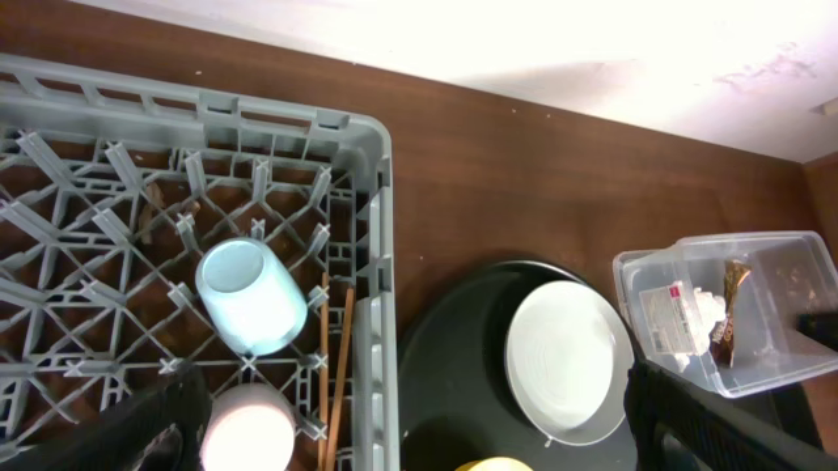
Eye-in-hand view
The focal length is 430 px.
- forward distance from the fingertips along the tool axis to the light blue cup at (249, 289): 0.184 metres
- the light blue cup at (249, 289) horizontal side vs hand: left
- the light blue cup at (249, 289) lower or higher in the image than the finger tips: higher
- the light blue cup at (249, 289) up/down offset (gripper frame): down 0.095 metres
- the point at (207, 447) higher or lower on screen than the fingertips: lower
